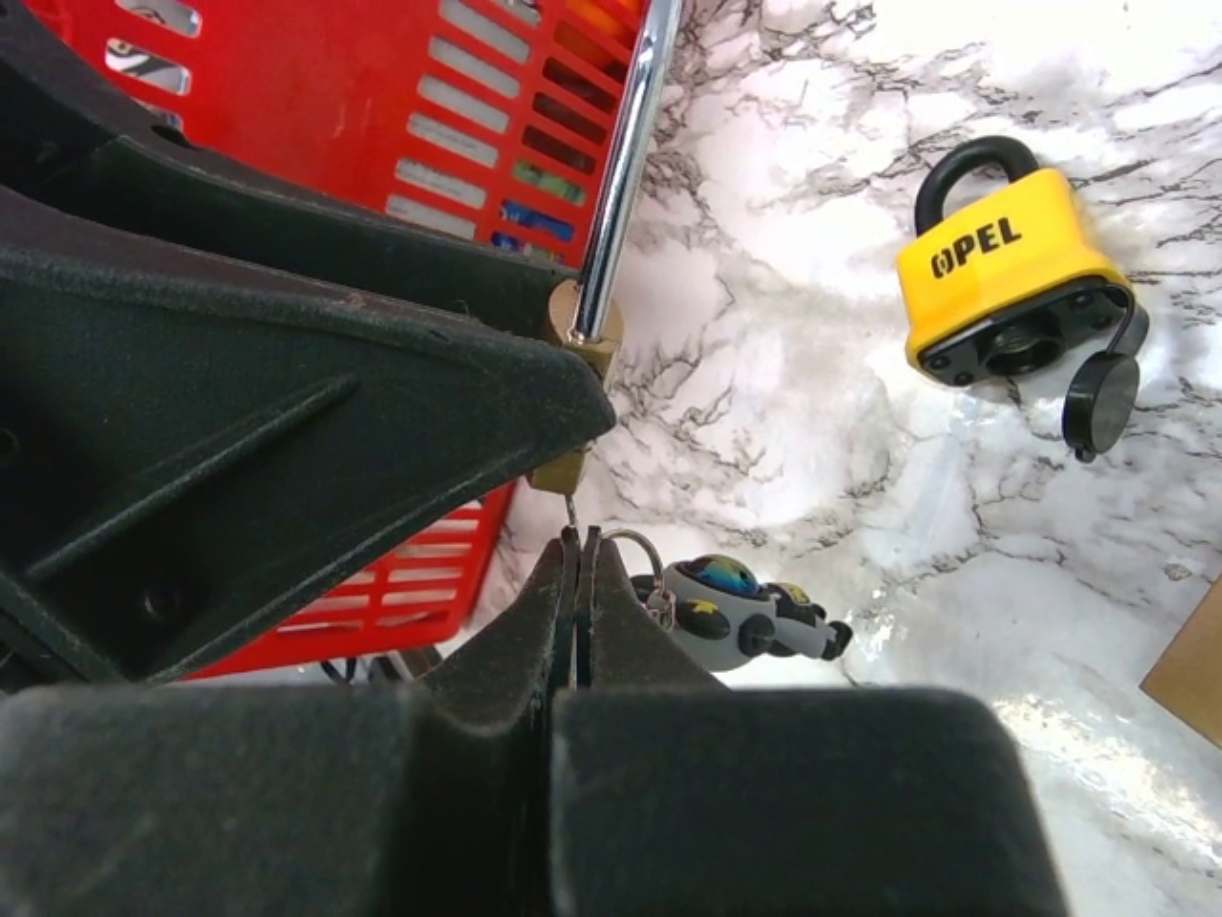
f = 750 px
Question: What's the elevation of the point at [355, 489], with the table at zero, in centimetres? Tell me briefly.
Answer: Its height is 16.5 cm.

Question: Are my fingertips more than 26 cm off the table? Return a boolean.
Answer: false

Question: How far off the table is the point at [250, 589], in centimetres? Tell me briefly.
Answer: It's 17.5 cm up.

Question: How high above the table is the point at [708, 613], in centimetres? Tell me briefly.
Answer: Its height is 8.5 cm.

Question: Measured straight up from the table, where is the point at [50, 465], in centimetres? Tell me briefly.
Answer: Its height is 20.2 cm.

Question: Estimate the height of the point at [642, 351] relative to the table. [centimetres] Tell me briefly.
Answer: It's 0.0 cm up.

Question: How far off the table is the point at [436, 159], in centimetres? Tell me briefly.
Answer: Its height is 9.6 cm.

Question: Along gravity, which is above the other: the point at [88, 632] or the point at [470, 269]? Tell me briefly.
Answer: It's the point at [88, 632].

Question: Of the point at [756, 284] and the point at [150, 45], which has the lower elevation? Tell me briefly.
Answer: It's the point at [756, 284].

